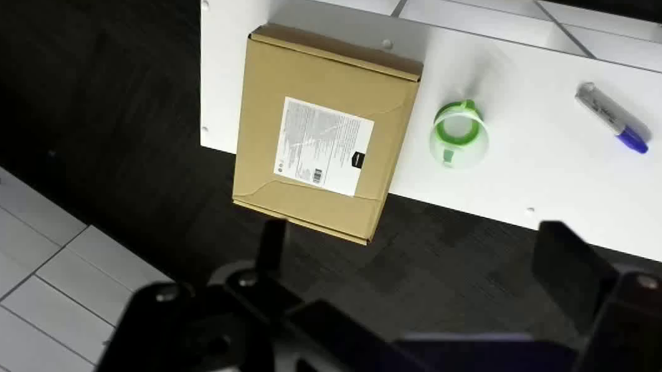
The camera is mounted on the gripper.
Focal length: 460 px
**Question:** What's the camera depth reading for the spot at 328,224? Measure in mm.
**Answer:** around 783 millimetres

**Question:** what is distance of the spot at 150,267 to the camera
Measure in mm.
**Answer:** around 1889 millimetres

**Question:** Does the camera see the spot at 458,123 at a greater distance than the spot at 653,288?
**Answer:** yes

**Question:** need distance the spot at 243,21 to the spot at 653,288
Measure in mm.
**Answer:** around 714 millimetres

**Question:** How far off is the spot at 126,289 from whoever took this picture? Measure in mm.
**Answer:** around 1763 millimetres

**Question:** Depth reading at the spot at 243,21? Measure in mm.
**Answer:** around 729 millimetres

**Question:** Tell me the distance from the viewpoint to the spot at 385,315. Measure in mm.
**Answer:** around 1844 millimetres

